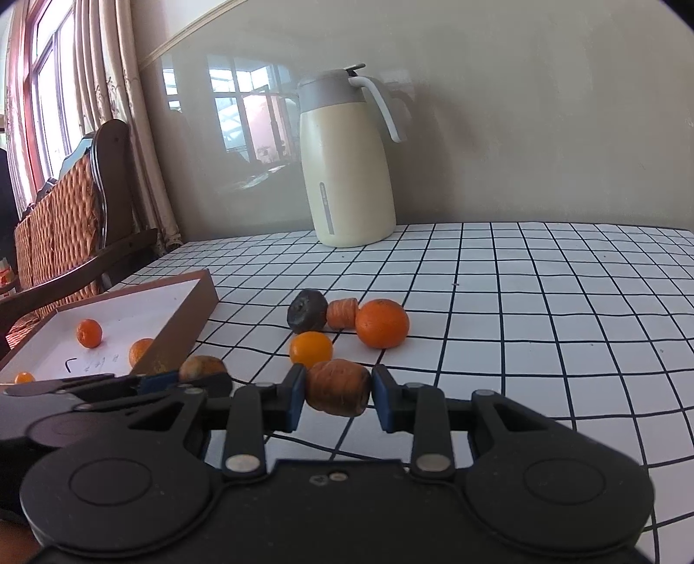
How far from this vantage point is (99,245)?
0.661 meters

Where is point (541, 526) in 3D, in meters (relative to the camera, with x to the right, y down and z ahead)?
(0.033, 0.038, 0.035)

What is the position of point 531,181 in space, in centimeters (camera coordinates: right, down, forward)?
(31.9, -19.1, 45.2)

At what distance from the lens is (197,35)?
0.526 meters

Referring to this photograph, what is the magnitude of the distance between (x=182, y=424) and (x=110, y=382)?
141mm

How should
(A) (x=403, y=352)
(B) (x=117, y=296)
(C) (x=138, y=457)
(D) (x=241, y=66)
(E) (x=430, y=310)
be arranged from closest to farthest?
(C) (x=138, y=457)
(A) (x=403, y=352)
(E) (x=430, y=310)
(B) (x=117, y=296)
(D) (x=241, y=66)

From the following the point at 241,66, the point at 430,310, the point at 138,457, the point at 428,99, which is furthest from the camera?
the point at 241,66

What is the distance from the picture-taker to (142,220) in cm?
76.8

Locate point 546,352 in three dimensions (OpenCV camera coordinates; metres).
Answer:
(0.156, 0.043, 0.208)

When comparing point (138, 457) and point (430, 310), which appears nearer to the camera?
point (138, 457)

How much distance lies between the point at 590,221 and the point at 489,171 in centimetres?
20.8

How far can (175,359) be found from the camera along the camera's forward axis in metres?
0.272

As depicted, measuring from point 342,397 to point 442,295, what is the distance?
225mm

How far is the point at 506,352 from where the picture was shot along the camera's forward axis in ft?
0.722

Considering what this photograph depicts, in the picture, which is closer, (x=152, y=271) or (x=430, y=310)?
(x=430, y=310)

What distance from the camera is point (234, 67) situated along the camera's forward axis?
0.544 m

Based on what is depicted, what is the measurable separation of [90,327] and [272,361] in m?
0.279

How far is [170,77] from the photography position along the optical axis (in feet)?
1.982

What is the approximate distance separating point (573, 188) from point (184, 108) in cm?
85.9

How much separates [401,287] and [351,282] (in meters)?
0.065

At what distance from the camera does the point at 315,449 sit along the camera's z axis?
18.1cm

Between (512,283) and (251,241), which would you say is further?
(251,241)

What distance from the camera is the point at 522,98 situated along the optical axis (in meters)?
0.393
